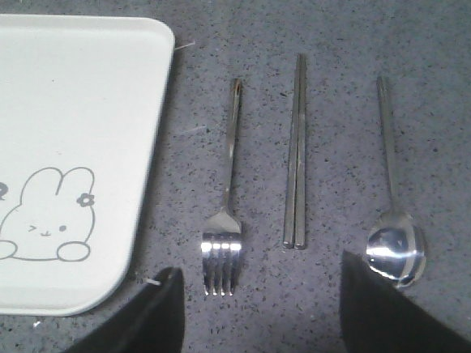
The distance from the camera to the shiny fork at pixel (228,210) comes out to 0.27m.
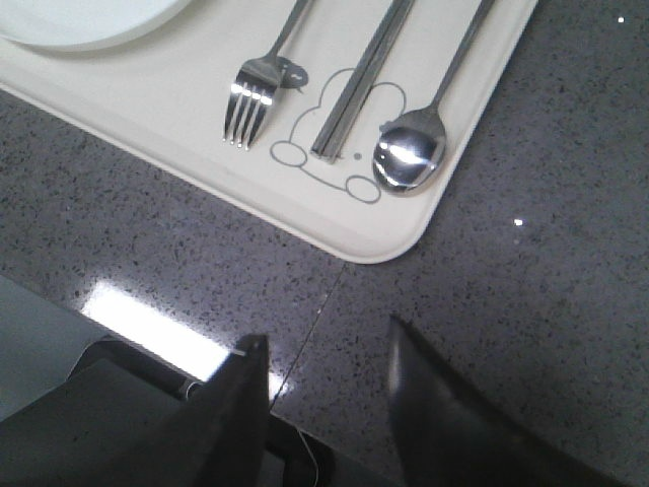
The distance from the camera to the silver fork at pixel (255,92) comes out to 0.29m.
